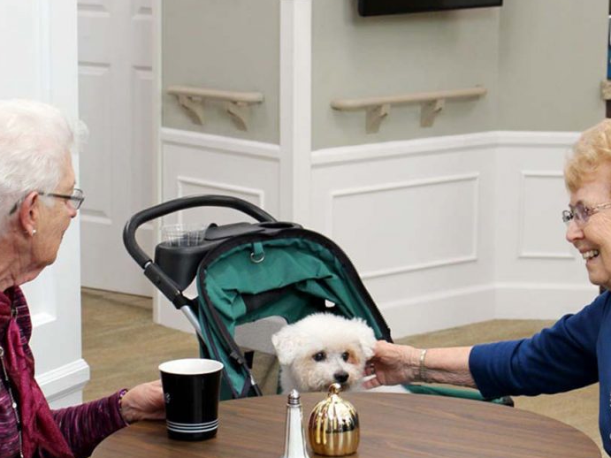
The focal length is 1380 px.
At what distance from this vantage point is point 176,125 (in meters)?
5.64

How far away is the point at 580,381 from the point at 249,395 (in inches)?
27.2

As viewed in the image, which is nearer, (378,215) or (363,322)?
(363,322)

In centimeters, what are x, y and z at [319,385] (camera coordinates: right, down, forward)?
(3, 34, 303)

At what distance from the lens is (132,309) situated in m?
5.95

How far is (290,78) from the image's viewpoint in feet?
16.8

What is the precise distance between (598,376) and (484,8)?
135 inches

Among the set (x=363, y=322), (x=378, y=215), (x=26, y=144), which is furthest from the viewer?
(x=378, y=215)

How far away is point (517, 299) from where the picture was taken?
19.3 ft

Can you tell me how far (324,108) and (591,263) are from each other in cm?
301

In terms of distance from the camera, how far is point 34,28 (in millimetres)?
2877

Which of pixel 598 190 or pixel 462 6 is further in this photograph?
pixel 462 6

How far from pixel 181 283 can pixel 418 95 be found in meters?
2.63

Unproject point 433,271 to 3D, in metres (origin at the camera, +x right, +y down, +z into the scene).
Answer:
(0.53, 0.18, 5.68)

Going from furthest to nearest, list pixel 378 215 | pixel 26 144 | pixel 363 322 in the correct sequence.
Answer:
pixel 378 215 > pixel 363 322 > pixel 26 144

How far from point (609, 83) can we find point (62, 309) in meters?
3.26

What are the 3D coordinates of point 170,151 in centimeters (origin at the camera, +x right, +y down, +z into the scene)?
(-55, -32, 566)

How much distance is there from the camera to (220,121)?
5447 millimetres

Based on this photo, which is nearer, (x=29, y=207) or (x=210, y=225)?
(x=29, y=207)

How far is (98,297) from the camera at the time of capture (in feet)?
20.3

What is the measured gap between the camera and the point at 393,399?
249 cm

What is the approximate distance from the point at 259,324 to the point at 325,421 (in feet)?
3.35

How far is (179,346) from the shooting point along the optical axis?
17.6ft
